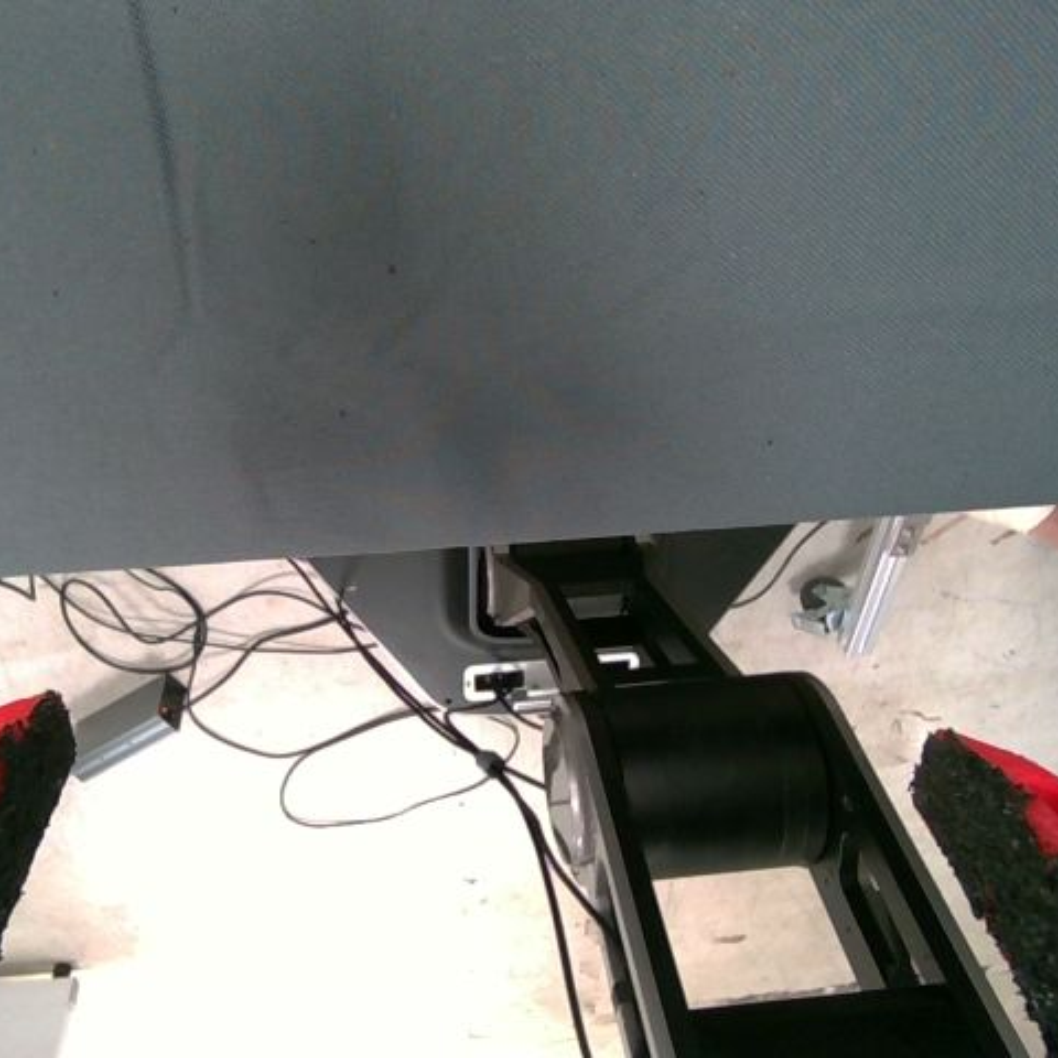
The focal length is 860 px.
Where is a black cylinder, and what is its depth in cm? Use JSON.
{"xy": [719, 754], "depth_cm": 50.4}
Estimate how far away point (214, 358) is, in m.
0.199
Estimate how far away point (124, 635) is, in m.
1.324
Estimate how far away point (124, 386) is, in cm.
20.1
